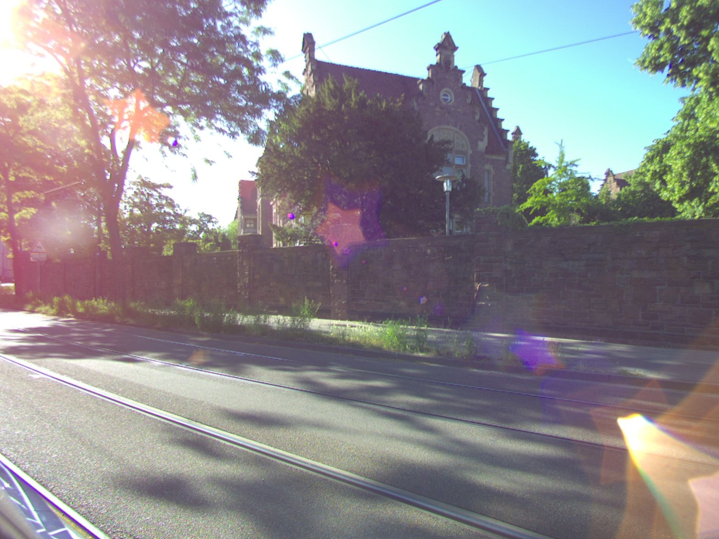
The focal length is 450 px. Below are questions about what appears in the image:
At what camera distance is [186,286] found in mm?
19299

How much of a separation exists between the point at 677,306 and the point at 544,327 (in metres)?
2.44

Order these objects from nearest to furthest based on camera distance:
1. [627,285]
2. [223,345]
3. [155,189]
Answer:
[627,285] → [223,345] → [155,189]

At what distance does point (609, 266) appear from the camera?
8715 mm

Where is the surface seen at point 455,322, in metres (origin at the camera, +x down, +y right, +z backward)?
(1.25, 2.34, -10.83)

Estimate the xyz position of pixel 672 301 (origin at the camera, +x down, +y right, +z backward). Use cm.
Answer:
(57, 574, -803)

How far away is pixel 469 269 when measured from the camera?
10760 mm

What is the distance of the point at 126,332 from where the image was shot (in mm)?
13059

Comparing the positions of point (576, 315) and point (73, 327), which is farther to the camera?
point (73, 327)

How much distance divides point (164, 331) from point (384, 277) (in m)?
6.37

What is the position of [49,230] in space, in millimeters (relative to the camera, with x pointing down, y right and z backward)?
(-3098, -25378, -38066)

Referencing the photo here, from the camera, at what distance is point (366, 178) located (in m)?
17.1

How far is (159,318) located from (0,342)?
3.80 metres

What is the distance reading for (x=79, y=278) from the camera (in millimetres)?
27551

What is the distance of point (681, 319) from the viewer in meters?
7.95

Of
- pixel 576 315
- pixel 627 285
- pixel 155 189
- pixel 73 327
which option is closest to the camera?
pixel 627 285

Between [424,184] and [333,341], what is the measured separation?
9812 millimetres

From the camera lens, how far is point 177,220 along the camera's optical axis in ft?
151

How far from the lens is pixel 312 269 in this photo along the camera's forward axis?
14.3 meters

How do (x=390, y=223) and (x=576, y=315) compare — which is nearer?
(x=576, y=315)

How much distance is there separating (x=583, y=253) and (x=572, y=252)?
20 centimetres

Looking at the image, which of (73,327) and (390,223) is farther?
(390,223)

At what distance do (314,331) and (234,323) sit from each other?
79.6 inches
